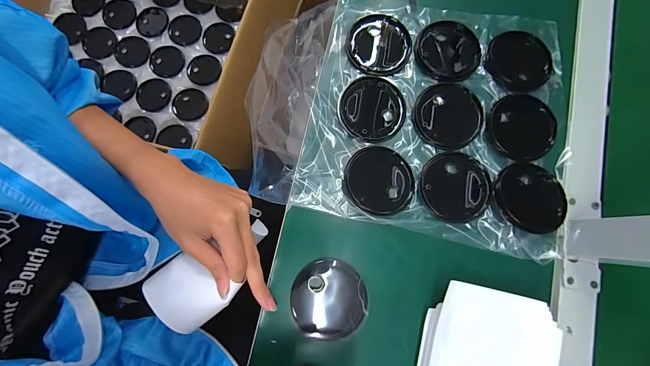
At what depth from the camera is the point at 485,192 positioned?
0.325 metres

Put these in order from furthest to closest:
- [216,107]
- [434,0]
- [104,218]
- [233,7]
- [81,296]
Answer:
[233,7]
[216,107]
[434,0]
[81,296]
[104,218]

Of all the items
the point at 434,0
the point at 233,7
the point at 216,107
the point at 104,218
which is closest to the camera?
the point at 104,218

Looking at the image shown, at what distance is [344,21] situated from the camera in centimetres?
35.1

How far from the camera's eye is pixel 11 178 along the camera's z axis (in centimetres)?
19.6

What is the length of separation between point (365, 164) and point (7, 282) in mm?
355

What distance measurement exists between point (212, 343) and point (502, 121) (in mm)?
481

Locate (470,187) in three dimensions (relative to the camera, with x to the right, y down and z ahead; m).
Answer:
(0.161, 0.005, 0.327)

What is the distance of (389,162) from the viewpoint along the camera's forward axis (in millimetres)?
326

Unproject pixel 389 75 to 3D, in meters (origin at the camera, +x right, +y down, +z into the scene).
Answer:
(0.076, -0.126, 0.348)

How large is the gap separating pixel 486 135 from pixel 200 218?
1.050ft

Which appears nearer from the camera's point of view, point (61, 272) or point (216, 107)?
point (61, 272)

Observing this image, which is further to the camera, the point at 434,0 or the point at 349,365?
the point at 434,0

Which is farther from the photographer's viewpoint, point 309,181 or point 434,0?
point 434,0

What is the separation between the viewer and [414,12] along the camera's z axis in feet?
1.208

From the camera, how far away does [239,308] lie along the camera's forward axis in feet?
1.518

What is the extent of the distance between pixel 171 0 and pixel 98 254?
64.5cm

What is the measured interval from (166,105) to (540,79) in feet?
2.259

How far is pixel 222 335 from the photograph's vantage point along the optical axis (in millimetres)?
440

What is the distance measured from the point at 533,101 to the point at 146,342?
1.838 ft

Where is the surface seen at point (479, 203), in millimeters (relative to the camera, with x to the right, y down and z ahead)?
(169, 23, 323)

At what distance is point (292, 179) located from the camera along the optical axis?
326mm

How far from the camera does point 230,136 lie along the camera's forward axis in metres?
0.559
